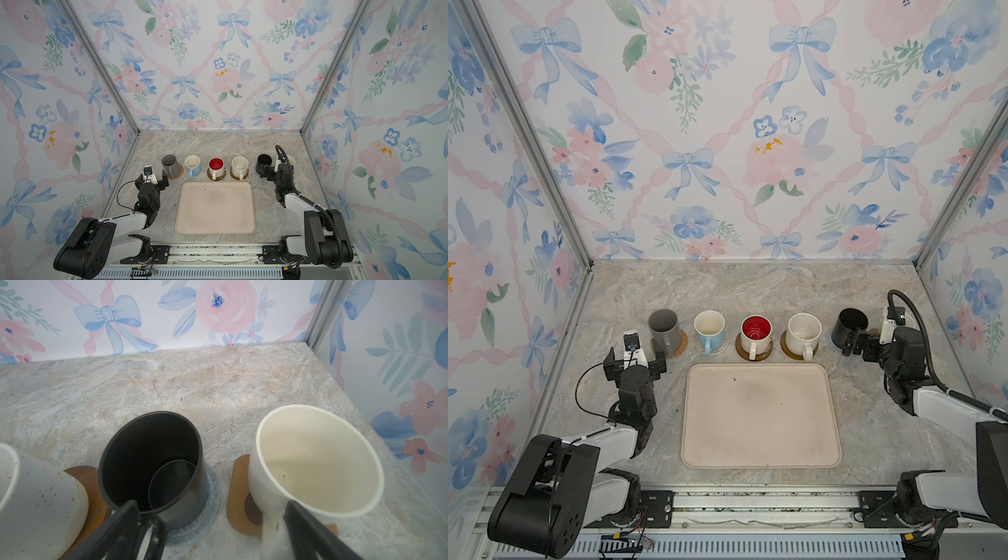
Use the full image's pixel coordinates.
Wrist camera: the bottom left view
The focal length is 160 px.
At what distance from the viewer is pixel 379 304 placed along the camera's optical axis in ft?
0.904

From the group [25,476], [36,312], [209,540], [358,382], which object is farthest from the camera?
[36,312]

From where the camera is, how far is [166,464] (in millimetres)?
205

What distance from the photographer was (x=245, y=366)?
350 millimetres

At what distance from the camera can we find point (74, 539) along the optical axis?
0.554 feet

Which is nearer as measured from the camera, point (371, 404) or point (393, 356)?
point (393, 356)

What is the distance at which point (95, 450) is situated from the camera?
0.244 metres

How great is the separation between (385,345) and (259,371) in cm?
21.1

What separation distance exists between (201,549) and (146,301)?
17.26 inches

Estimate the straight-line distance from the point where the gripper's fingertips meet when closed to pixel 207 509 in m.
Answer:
0.104

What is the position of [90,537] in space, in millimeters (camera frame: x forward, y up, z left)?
(67, -47, 52)

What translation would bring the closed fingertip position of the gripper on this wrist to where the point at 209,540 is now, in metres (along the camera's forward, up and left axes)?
(0.077, -0.072, 0.002)

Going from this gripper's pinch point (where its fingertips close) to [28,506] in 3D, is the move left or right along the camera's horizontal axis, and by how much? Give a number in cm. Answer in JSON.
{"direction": "left", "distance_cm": 13.9}

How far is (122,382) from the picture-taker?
0.334 meters

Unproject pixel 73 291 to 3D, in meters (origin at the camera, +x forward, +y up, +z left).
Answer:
(0.327, 0.253, 0.288)

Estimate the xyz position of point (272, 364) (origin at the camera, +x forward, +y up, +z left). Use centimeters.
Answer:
(35.1, 11.7, -13.4)

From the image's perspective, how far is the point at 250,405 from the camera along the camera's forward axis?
284 millimetres

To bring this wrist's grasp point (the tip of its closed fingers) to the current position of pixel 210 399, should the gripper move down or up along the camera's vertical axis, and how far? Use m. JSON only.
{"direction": "up", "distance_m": 0.086}

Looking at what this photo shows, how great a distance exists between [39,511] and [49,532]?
26mm

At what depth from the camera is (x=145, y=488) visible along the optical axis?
18.8 cm

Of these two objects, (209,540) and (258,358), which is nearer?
(209,540)

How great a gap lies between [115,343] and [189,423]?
40.1 centimetres

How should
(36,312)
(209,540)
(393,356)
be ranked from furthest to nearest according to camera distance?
(36,312) → (393,356) → (209,540)

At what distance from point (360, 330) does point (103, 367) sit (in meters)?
0.553

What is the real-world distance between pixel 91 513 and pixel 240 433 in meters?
0.218

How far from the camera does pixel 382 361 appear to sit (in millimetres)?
278

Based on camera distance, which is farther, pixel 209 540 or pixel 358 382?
pixel 358 382
